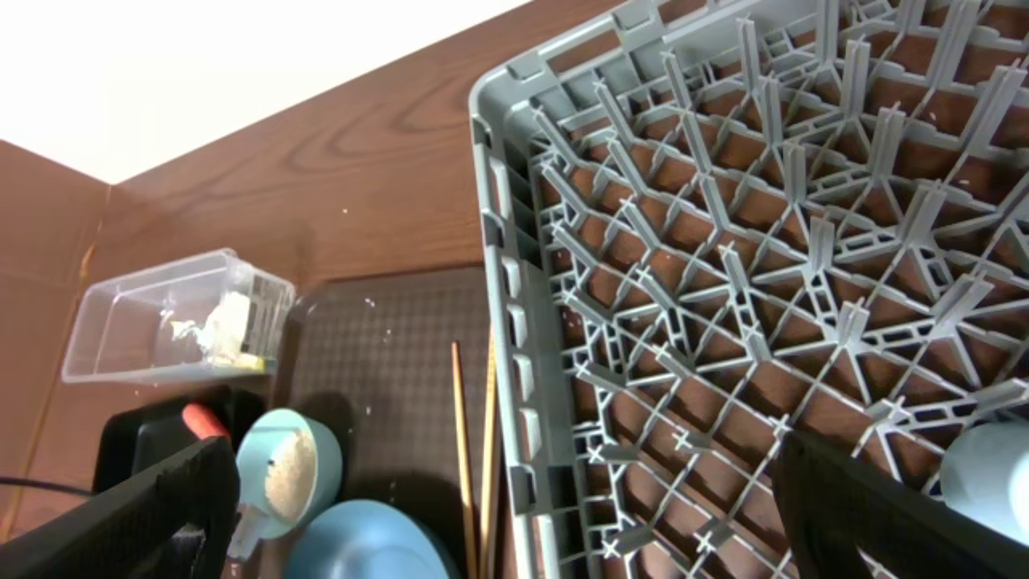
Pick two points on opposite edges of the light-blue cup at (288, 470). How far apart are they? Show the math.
Actual size ≈ 11.9 cm
Edges: (284, 534), (293, 411)
Apparent size = √((293 − 284)² + (534 − 411)²) = 123 px
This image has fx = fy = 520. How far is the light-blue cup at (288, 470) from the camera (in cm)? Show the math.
Depth = focal length × actual size ÷ apparent size = 520 × 11.9 ÷ 123 = 50.3 cm
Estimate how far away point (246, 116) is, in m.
0.81
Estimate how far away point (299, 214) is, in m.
0.69
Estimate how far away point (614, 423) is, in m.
0.40
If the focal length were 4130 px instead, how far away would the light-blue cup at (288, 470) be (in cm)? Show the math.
Depth = focal length × actual size ÷ apparent size = 4130 × 11.9 ÷ 123 = 399.6 cm
